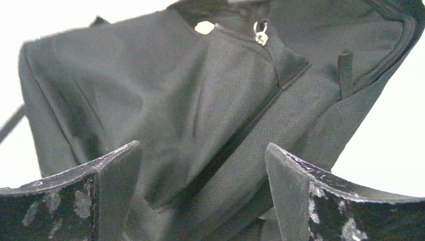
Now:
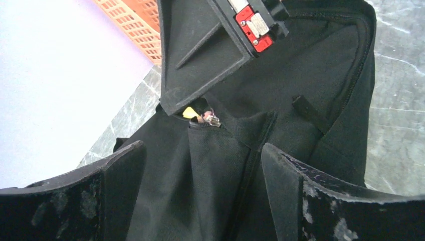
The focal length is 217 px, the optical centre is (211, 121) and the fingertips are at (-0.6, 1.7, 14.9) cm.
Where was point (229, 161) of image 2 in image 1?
[256, 85]
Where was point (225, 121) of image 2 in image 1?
[272, 44]
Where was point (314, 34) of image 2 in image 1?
[353, 16]
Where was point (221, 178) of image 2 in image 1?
[239, 99]
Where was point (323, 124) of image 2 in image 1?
[347, 89]
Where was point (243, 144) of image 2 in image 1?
[276, 74]
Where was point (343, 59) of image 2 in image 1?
[380, 47]
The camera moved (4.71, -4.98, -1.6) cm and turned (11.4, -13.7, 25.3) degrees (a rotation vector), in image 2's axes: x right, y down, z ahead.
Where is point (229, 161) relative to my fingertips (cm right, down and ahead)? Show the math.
In image 1: (256, 85)
Lens distortion: small
Without the rotation = (256, 85) rotated by (-11.4, 13.7, -25.3) degrees = (299, 98)
Disparity in x = 299 - 229 = 70 px
Pixels from centre = 299 - 211 = 88 px
Depth = (focal length · move right - pixels from centre · move ahead) / disparity = (217 · 4.71 - 88 · (-1.6)) / 70 = (1022.07 - (-140.8)) / 70 = 1162.87 / 70 = 16.6 cm
Right of the camera = (x - centre x) · depth / focal length = (229 - 211) · 16.6 / 217 = 1.4 cm
Down from the camera = (y - centre y) · depth / focal length = (161 - 121) · 16.6 / 217 = 3.1 cm
Offset = (right, down, depth) - fingertips = (1.4, 3.1, 16.6) - (-0.6, 1.7, 14.9) = (2.0, 1.4, 1.7) cm
Would closing now pinch that exact spot? no
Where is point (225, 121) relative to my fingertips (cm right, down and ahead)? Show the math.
In image 1: (272, 44)
Lens distortion: small
Without the rotation = (272, 44) rotated by (-11.4, 13.7, -25.3) degrees = (294, 55)
Disparity in x = 294 - 225 = 69 px
Pixels from centre = 294 - 211 = 83 px
Depth = (focal length · move right - pixels from centre · move ahead) / disparity = (217 · 4.71 - 83 · (-1.6)) / 69 = (1022.07 - (-132.8)) / 69 = 1154.87 / 69 = 16.7 cm
Right of the camera = (x - centre x) · depth / focal length = (225 - 211) · 16.7 / 217 = 1.1 cm
Down from the camera = (y - centre y) · depth / focal length = (121 - 121) · 16.7 / 217 = 0.0 cm
Offset = (right, down, depth) - fingertips = (1.1, 0.0, 16.7) - (-0.6, 1.7, 14.9) = (1.7, -1.7, 1.8) cm
Would closing now pinch that exact spot? no
